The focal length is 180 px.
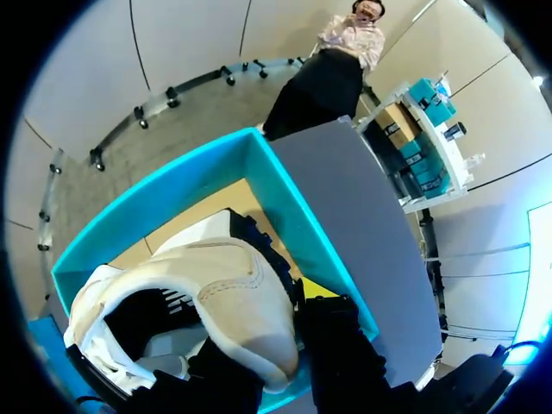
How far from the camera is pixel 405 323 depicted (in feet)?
1.151

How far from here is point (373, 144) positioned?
125.4cm

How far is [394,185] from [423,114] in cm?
64.4

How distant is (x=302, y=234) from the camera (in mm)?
212

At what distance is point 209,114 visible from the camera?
1.134 meters

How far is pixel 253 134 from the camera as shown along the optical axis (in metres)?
0.184

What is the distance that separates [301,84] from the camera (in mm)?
724

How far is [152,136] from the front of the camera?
0.976 metres

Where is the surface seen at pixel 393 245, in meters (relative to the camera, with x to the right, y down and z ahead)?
(0.253, 0.080, 0.380)

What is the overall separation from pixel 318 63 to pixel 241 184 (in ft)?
3.094

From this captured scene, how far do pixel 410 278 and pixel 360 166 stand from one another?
32.5cm

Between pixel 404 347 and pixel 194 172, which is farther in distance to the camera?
pixel 404 347

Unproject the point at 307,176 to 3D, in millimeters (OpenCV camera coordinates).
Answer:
(38, -72, 358)

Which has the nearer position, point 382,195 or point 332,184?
point 332,184

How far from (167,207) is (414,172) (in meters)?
1.372

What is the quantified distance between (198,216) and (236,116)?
1.189 m

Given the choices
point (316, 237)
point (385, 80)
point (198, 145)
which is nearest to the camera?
point (316, 237)

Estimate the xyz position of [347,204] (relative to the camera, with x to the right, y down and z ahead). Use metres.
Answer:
(0.123, -0.015, 0.369)

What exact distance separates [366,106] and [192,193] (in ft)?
6.893

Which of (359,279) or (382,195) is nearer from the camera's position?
(359,279)

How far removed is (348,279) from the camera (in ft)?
0.590

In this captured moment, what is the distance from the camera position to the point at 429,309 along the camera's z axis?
15.28 inches

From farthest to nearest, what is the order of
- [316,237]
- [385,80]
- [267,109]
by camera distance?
[385,80] > [267,109] > [316,237]
